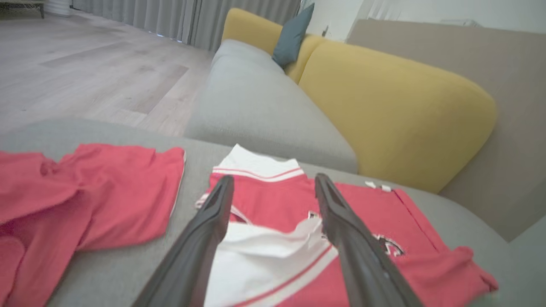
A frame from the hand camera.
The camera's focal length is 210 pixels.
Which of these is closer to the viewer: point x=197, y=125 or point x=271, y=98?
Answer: Point x=197, y=125
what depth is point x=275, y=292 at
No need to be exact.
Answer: 19 centimetres
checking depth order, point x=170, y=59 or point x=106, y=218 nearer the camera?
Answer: Point x=106, y=218
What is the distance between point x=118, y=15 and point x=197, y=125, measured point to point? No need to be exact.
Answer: 355 centimetres
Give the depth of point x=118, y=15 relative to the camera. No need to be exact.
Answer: 278 centimetres
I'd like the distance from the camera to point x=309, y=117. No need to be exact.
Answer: 79 centimetres
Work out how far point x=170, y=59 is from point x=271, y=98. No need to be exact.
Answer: 191 centimetres
